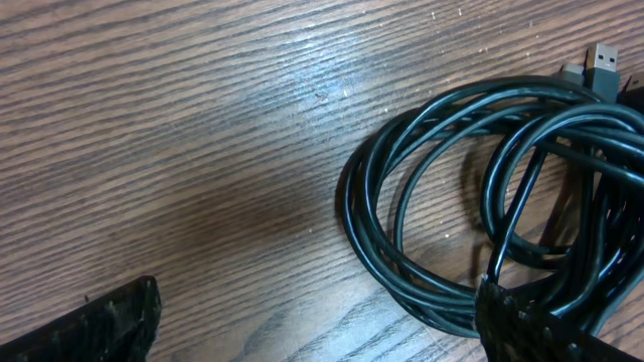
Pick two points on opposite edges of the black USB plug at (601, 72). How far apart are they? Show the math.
Real span ≈ 1.4 cm
Endpoints: (586, 72), (617, 72)
Span in the image = 617 - 586 = 31 px
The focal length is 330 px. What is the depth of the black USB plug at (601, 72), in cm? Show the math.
Distance from the camera = focal length * real span / span in the image = 330 * 1.4 / 31 = 14.9 cm
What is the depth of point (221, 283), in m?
0.14
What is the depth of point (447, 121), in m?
0.13
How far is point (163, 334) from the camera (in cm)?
13.8
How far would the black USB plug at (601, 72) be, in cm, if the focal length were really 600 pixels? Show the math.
Distance from the camera = focal length * real span / span in the image = 600 * 1.4 / 31 = 27.1 cm
